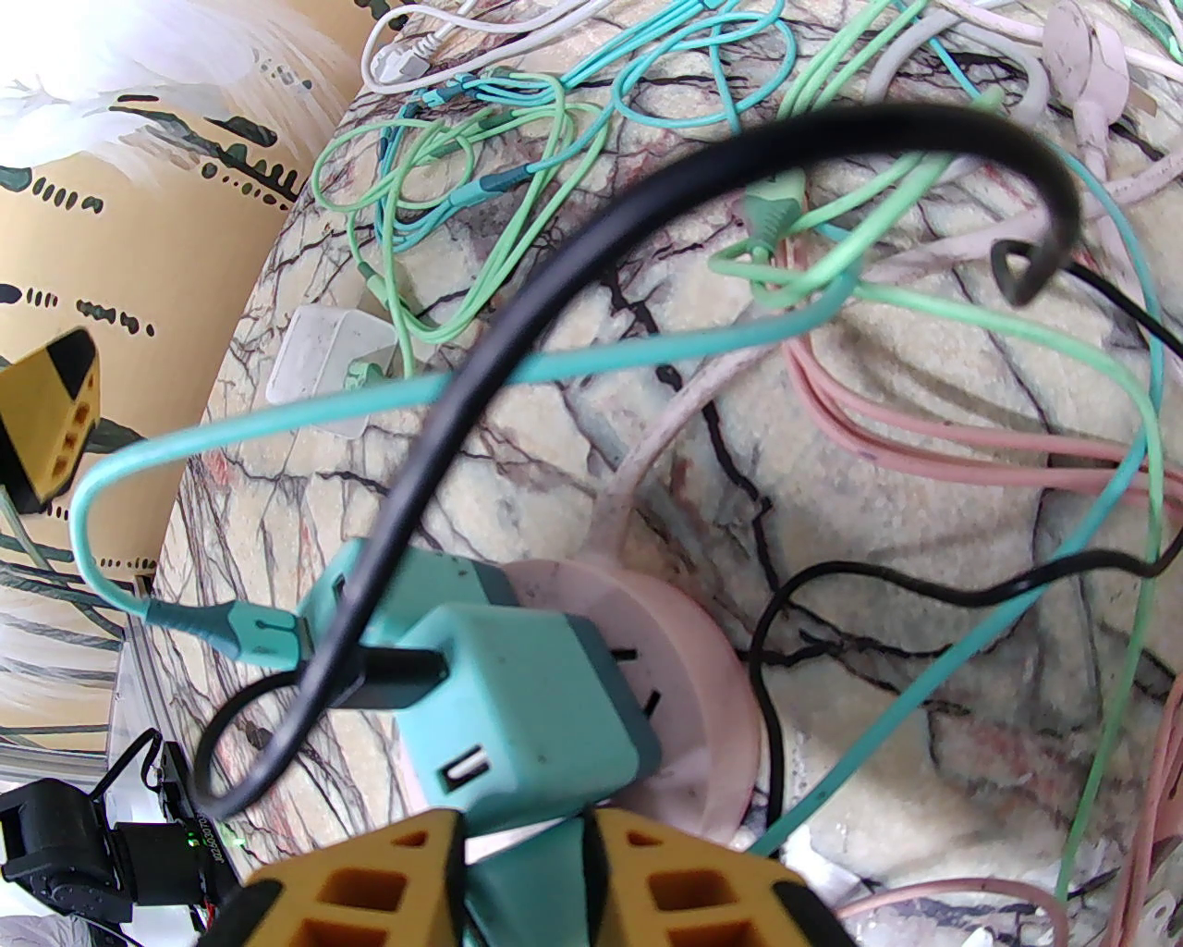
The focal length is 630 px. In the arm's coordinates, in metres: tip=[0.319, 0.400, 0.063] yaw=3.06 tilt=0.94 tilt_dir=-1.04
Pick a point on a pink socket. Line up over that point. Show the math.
Pink socket: at (689, 666)
Where the gripper would land: (547, 788)
Gap right in the image: about 0.007 m
Gap up in the image: about 0.019 m
Image right, in the arm's axes = (cos(yaw), sin(yaw)) = (cos(3.06), sin(3.06)) = (-0.997, 0.082)
Image up, in the arm's axes = (-sin(yaw), cos(yaw)) = (-0.082, -0.997)
Move = gap right * image right + gap up * image up = 0.007 * (-0.997, 0.082) + 0.019 * (-0.082, -0.997) = (-0.009, -0.018) m
New position = tip + move = (0.319, 0.400) + (-0.009, -0.018) = (0.310, 0.382) m
Distance to move = sqrt((-0.009)^2 + (-0.018)^2) = 0.02012 m
Already lined up (within 0.02 m)? 0.02012 >= 0.02, so no
